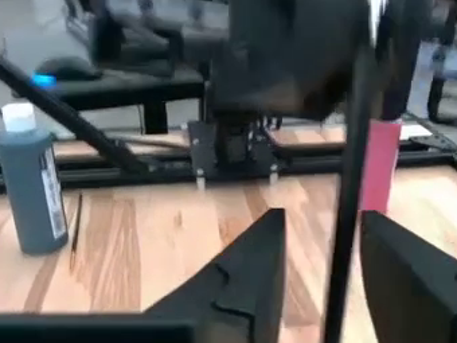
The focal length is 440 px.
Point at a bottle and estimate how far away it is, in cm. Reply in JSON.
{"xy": [23, 141], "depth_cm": 42.5}
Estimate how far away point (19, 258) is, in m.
0.471
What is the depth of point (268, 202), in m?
0.607
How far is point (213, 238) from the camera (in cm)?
52.3
